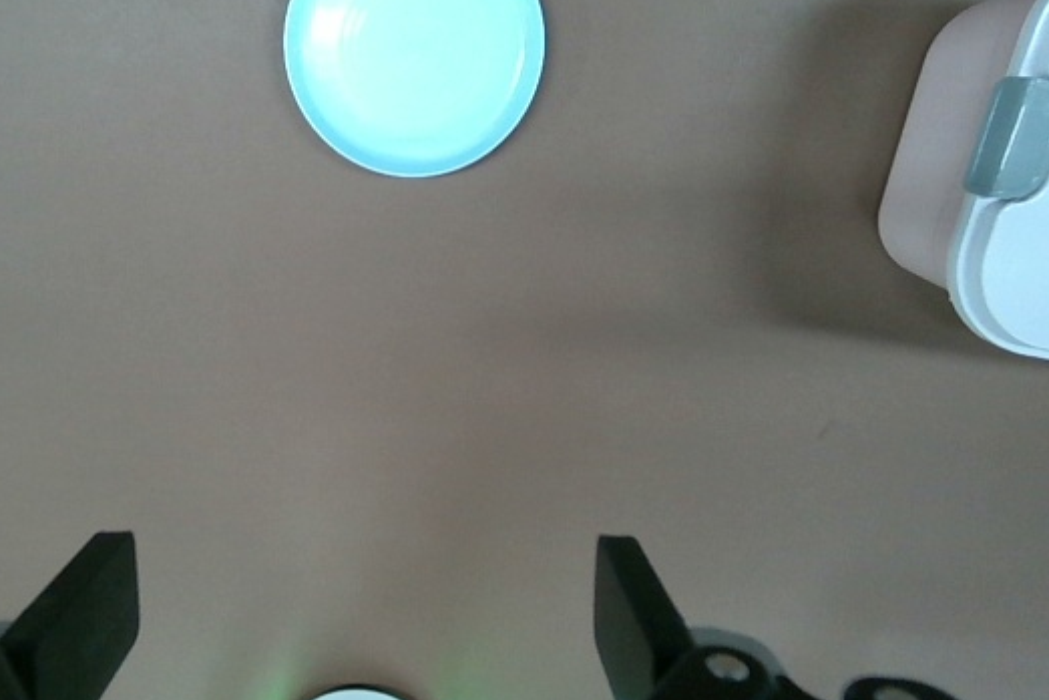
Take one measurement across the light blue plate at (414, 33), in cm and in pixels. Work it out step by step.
Physical size ≈ 18.3 cm
Opposite edges: (284, 41), (543, 41)
Apparent size = 543 - 284 = 259 px
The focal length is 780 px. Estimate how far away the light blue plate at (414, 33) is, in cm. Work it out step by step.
Depth = focal length · physical size / apparent size = 780 · 18.3 / 259 = 55.1 cm
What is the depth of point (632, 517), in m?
0.65
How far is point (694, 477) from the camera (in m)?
0.64
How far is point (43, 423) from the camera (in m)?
0.65
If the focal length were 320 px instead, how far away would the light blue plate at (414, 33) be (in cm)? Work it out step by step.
Depth = focal length · physical size / apparent size = 320 · 18.3 / 259 = 22.6 cm
